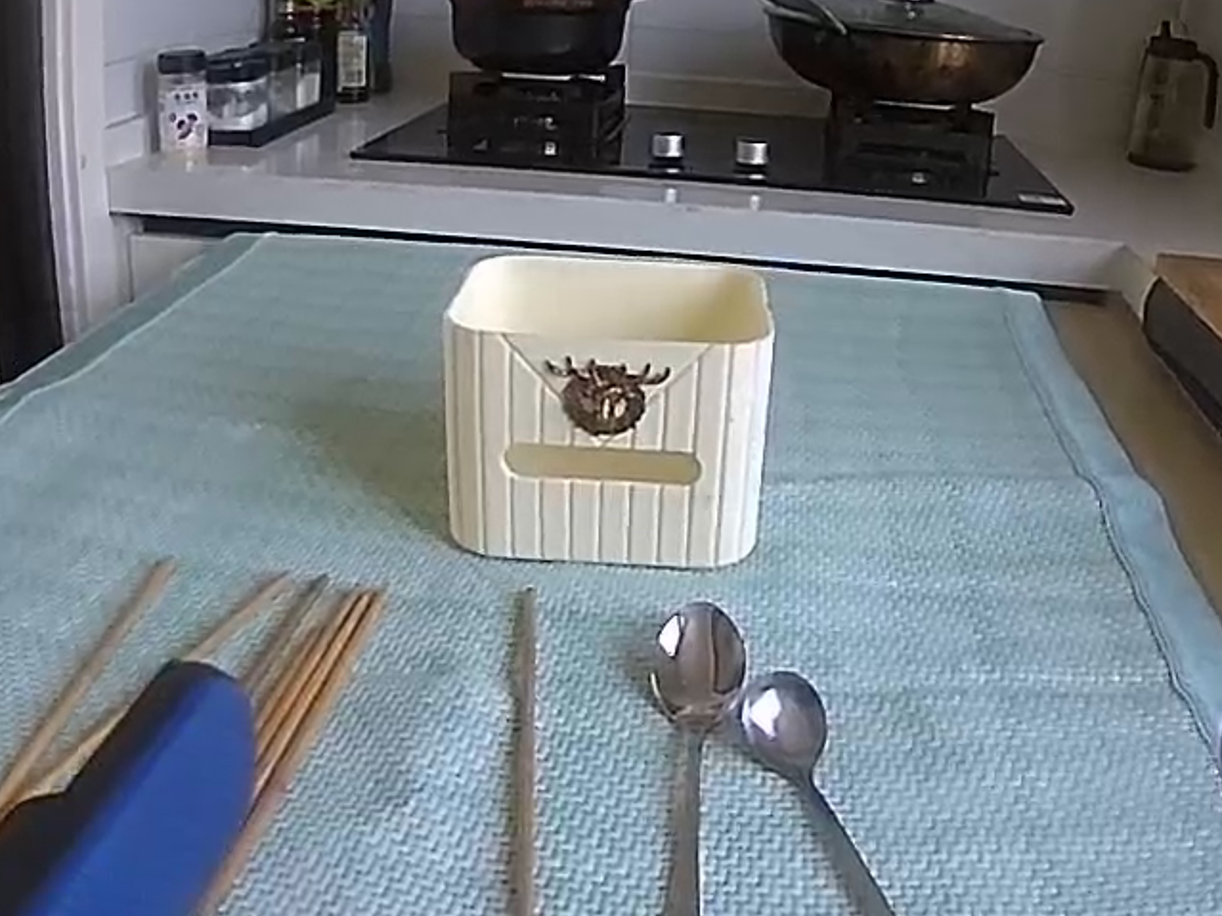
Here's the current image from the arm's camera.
How far off is the steel spoon at column 777, row 718 from whoever took this picture, in centimeters? Digits only. 46.1
how wide would u say the cream utensil holder at column 609, row 389 is
Give it in centimeters. Digits only. 15.7
Let me know the depth of the chopstick at column 161, row 570. Give it in centimeters. Digits only. 54.2
